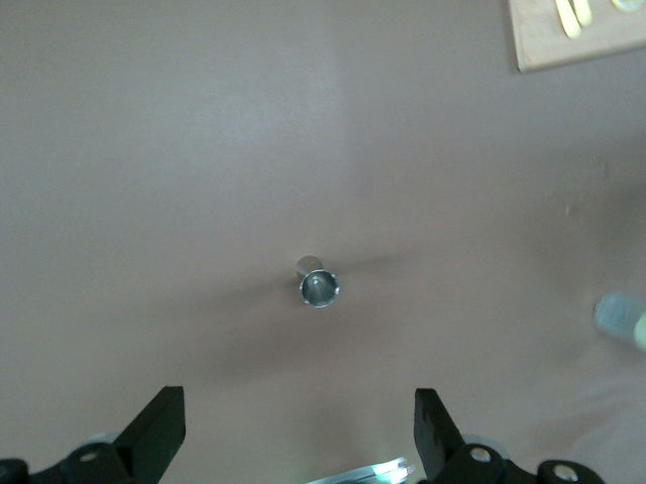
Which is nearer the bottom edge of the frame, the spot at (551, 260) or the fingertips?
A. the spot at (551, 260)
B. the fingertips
B. the fingertips
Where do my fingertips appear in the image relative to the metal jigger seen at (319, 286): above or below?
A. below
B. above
A. below
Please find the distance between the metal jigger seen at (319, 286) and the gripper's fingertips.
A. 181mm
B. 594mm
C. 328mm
C. 328mm
